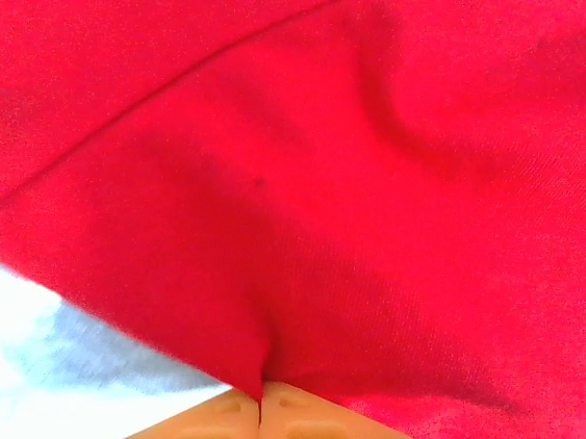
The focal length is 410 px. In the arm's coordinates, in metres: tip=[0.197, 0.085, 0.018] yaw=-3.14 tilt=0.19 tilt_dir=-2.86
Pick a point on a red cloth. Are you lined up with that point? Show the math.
Red cloth: at (326, 198)
Going straight down, the gripper lands at: (256, 393)
Gap right in the picture ≈ 0.016 m
Gap up in the picture ≈ 0.046 m
Picture right, in the arm's axes = (cos(yaw), sin(yaw)) = (cos(-3.14), sin(-3.14)) = (-1.000, -0.002)
Picture up, in the arm's axes = (-sin(yaw), cos(yaw)) = (0.002, -1.000)
Move = gap right × picture right + gap up × picture up = 0.016 × (-1.000, -0.002) + 0.046 × (0.002, -1.000) = (-0.016, -0.046) m
Target = tip + move = (0.197, 0.085) + (-0.016, -0.046) = (0.181, 0.039) m
Distance to move = √((-0.016)² + (-0.046)²) = 0.049 m
Lined up (within 0.02 m)? 0.049 ≥ 0.02, so no
